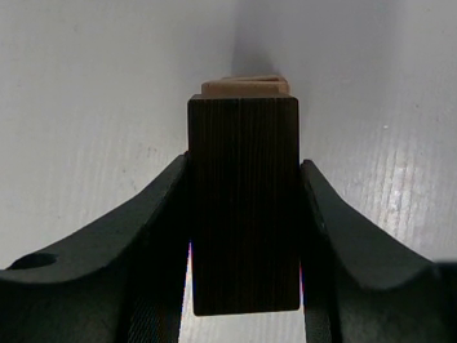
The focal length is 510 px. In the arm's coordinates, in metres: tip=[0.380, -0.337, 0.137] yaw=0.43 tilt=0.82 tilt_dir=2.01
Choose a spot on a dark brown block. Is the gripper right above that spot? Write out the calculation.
Dark brown block: at (243, 203)
Where the gripper would land: (246, 168)
Offset right in the picture ≈ 0.000 m
Offset up in the picture ≈ -0.008 m
Picture right, in the arm's axes = (cos(yaw), sin(yaw)) = (cos(0.43), sin(0.43)) = (0.909, 0.417)
Picture up, in the arm's axes = (-sin(yaw), cos(yaw)) = (-0.417, 0.909)
Move = offset right · picture right + offset up · picture up = 0.000 · (0.909, 0.417) + (-0.008) · (-0.417, 0.909) = (0.003, -0.007) m
New position = tip + move = (0.380, -0.337) + (0.003, -0.007) = (0.383, -0.344) m
Distance to move = √(0.003² + (-0.007)²) = 0.008 m
Lined up (within 0.02 m)? 0.008 < 0.02, so yes
